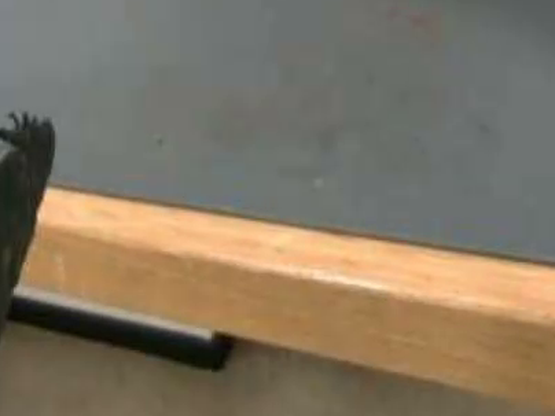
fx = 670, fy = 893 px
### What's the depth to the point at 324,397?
Approximately 120.8 centimetres.

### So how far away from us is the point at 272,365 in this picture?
Approximately 127.0 centimetres.

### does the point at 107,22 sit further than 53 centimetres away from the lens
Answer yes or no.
No.

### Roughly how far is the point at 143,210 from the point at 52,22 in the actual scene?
Approximately 15.7 centimetres.

